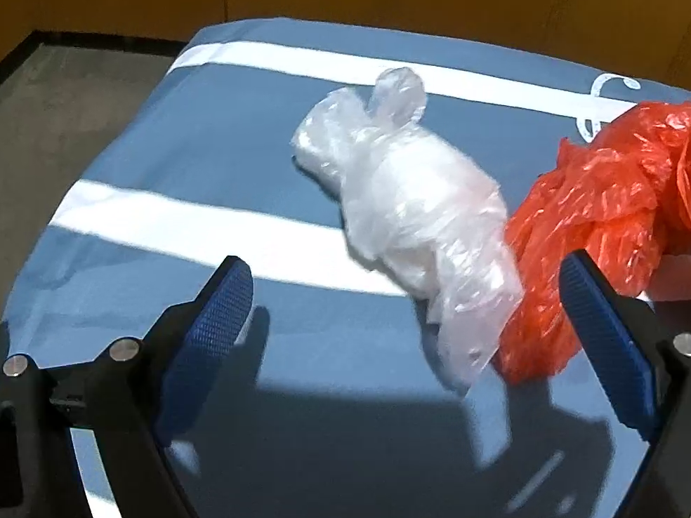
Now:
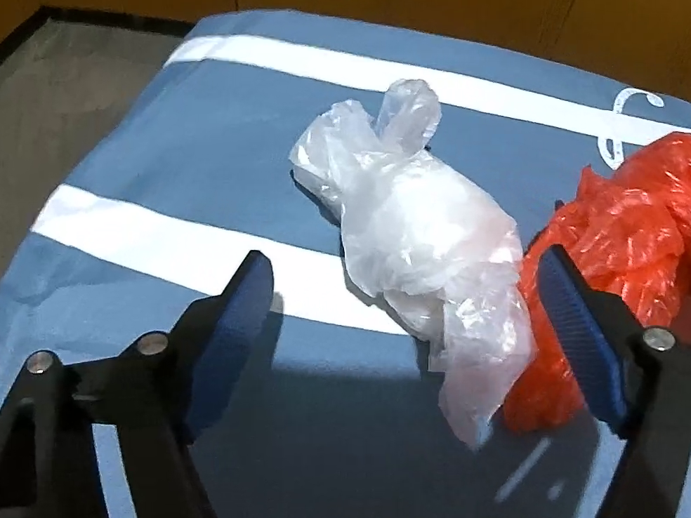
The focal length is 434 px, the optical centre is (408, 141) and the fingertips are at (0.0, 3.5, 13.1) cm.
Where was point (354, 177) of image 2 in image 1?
[351, 150]
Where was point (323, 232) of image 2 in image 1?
[324, 207]
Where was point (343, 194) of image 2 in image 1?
[342, 166]
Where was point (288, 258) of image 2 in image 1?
[292, 234]
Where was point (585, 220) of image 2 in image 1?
[562, 181]
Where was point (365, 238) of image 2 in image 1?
[363, 202]
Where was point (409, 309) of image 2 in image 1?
[407, 267]
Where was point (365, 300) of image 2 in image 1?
[366, 265]
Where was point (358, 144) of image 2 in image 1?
[353, 123]
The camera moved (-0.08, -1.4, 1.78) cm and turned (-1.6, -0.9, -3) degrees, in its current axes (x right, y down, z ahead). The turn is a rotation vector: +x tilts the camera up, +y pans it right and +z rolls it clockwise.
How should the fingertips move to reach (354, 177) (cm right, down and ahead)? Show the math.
Match in image 1: (351, 150)
Lens distortion: small
Without the rotation = (351, 150) rotated by (1.6, 0.9, 3) degrees = (358, 135)
Disparity in y = 135 - 177 = -42 px
Pixels from centre = 135 - 141 = -6 px
Depth = (focal length · move down - pixels from centre · move ahead) / disparity = (434 · (-1.4) - (-6) · 1.78) / (-42) = (-607.6 - (-10.68)) / (-42) = -596.92 / (-42) = 14.2 cm
Right of the camera = (x - centre x) · depth / focal length = (354 - 408) · 14.2 / 434 = -1.8 cm
Down from the camera = (y - centre y) · depth / focal length = (177 - 141) · 14.2 / 434 = 1.2 cm
Offset = (right, down, depth) - fingertips = (-1.8, 1.2, 14.2) - (0.0, 3.5, 13.1) = (-1.8, -2.3, 1.1) cm
Is that point where the fingertips would close? no
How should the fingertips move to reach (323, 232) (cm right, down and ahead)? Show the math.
Match in image 1: (324, 207)
Lens distortion: small
Without the rotation = (324, 207) rotated by (1.6, 0.9, 3) degrees = (328, 190)
Disparity in y = 190 - 232 = -42 px
Pixels from centre = 190 - 141 = 49 px
Depth = (focal length · move down - pixels from centre · move ahead) / disparity = (434 · (-1.4) - 49 · 1.78) / (-42) = (-607.6 - 87.22) / (-42) = -694.82 / (-42) = 16.5 cm
Right of the camera ≈ -3.3 cm
Down from the camera ≈ 3.6 cm
Offset = (right, down, depth) - fingertips = (-3.3, 3.6, 16.5) - (0.0, 3.5, 13.1) = (-3.3, 0.1, 3.4) cm
Is that point where the fingertips would close? no
